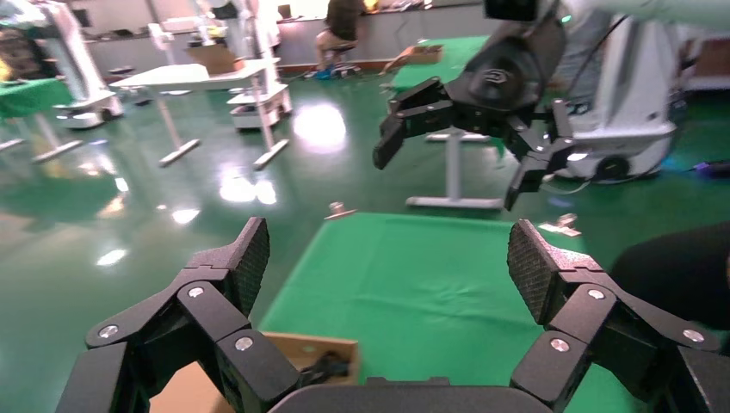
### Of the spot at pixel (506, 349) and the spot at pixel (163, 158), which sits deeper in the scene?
The spot at pixel (163, 158)

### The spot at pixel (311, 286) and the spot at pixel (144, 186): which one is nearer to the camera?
The spot at pixel (311, 286)

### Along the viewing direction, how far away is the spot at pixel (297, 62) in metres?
5.55 m

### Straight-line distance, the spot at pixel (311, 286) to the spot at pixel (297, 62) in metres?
5.40 m

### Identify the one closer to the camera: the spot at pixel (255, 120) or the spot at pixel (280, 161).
The spot at pixel (280, 161)

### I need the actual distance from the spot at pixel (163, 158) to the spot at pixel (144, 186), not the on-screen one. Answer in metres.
0.55 m

